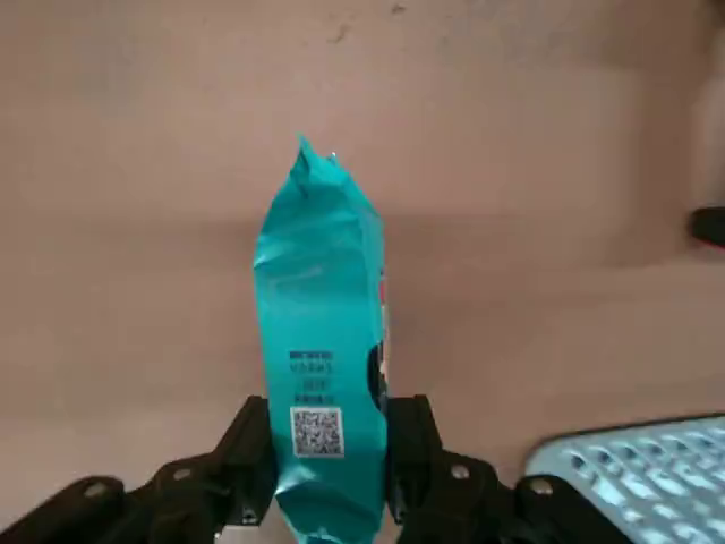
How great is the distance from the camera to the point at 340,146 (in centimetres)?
25.4

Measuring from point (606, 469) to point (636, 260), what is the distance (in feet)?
0.463

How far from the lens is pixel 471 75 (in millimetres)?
254

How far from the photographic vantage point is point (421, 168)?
0.264m

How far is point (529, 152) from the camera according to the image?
0.270 meters

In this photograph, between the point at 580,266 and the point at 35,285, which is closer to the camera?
the point at 35,285

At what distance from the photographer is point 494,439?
32.0 cm

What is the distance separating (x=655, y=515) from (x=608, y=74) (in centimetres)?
25.6

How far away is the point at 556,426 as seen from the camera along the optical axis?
32.4 centimetres

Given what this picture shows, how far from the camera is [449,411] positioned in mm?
309

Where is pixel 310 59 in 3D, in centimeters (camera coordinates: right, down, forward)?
(-3.0, -12.0, 24.1)

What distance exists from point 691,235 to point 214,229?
31.6 cm

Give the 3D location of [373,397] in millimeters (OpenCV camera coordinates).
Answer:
(2, 29, 105)

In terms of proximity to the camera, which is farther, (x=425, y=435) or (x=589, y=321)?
(x=589, y=321)

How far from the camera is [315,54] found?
240 mm

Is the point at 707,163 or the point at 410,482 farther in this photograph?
the point at 707,163

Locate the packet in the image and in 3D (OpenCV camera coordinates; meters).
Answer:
(323, 339), at (-0.010, 0.015, 0.103)

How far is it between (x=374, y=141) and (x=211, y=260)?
0.392ft
